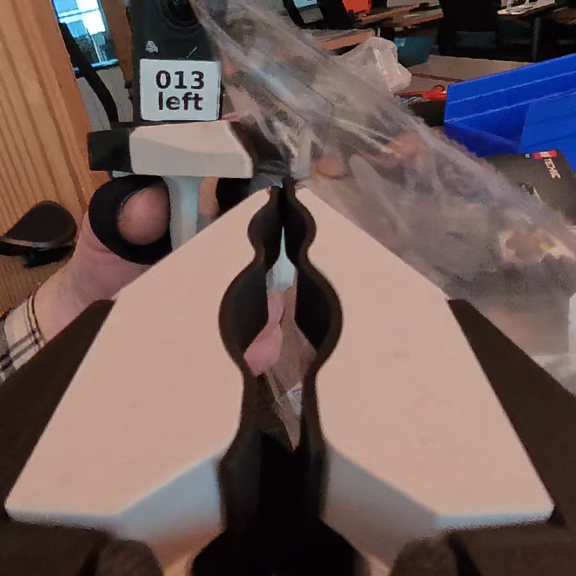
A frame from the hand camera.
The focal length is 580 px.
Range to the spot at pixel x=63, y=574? 6.0 cm
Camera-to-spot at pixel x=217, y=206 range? 21.6 cm
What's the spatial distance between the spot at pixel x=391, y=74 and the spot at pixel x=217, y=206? 98.1 cm
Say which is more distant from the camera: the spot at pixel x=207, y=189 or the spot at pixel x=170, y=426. the spot at pixel x=207, y=189
